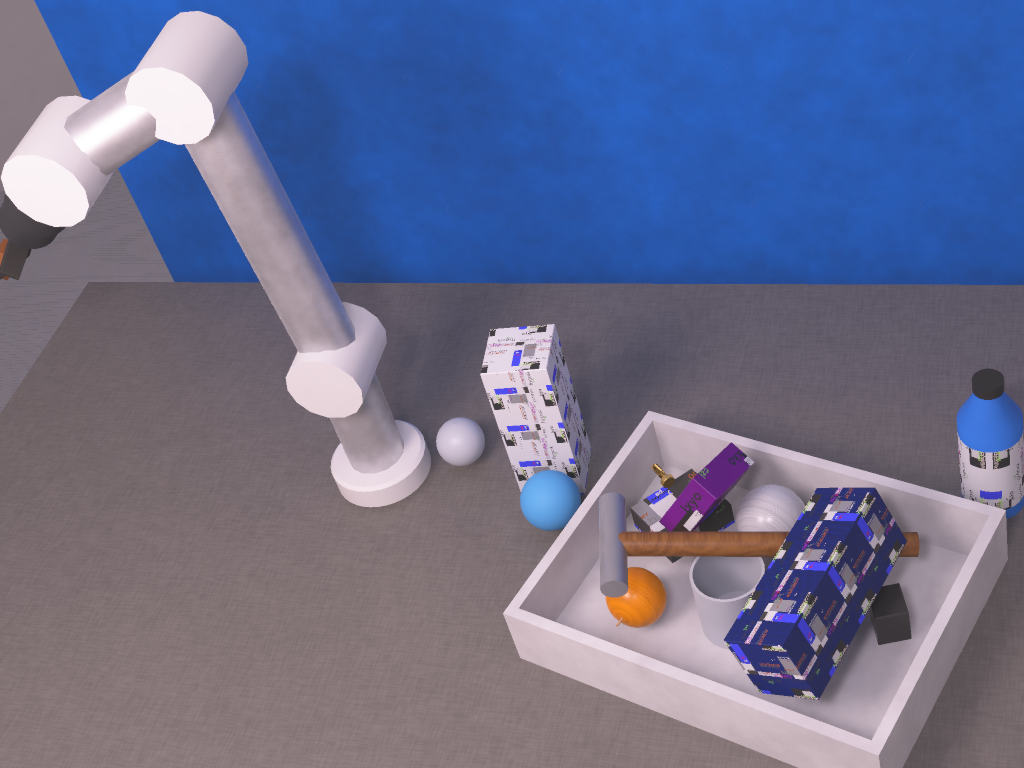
Taking depth into account, the box at pixel column 535, row 403 and the bottle at pixel column 991, row 445 are 0.47 m apart.
From the viewpoint of this photo, the block at pixel column 890, row 615 is 1.50 m away.
In camera coordinates, the box at pixel column 535, row 403 has a depth of 1.68 m.
How much farther the spot at pixel column 691, row 1 is than the spot at pixel column 936, row 565 from the camera: 0.33 m.
The estimated depth of the spot at pixel column 123, row 250 from the camera is 3.95 m.
The range offset of the spot at pixel column 70, row 19 beyond the spot at pixel column 724, row 434 is 0.52 m.
